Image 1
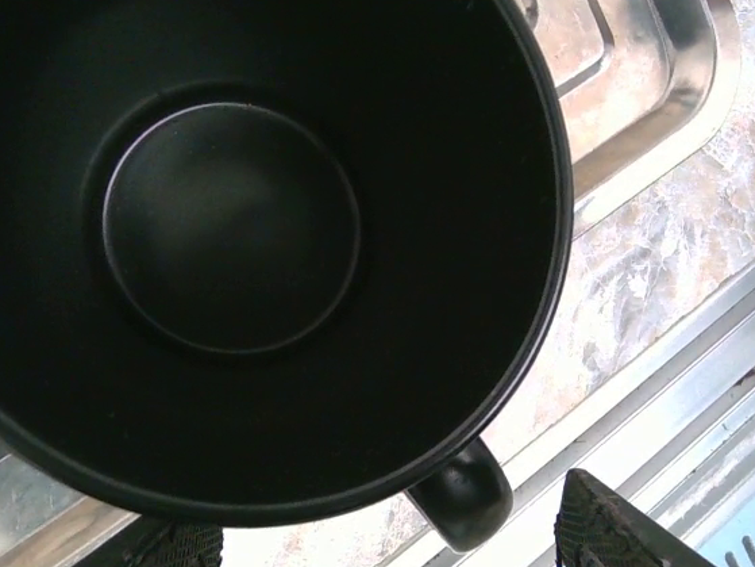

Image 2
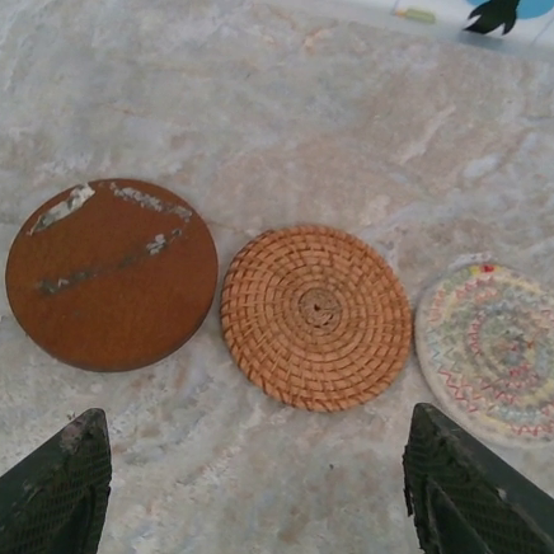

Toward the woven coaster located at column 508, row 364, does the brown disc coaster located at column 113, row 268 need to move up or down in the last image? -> down
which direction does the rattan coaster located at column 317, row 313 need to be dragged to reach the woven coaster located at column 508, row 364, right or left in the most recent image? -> right
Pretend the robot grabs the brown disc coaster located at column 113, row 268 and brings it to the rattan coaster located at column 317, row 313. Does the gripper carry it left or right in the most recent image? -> right
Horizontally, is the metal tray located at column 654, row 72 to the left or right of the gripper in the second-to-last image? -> right
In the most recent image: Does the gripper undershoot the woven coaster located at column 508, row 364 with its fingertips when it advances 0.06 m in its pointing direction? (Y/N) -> Y
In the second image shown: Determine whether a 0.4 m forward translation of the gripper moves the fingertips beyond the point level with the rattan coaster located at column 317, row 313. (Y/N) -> Y
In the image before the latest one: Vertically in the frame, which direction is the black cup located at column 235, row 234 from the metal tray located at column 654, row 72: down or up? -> down
